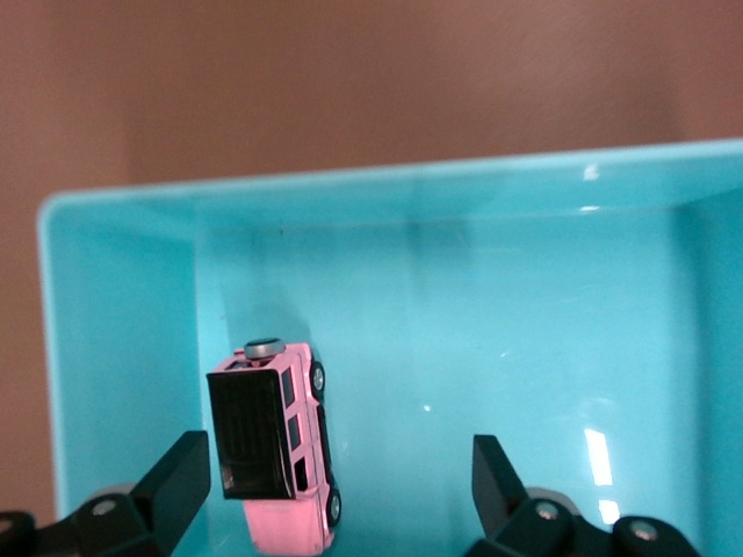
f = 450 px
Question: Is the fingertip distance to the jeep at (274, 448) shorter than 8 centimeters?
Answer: Yes.

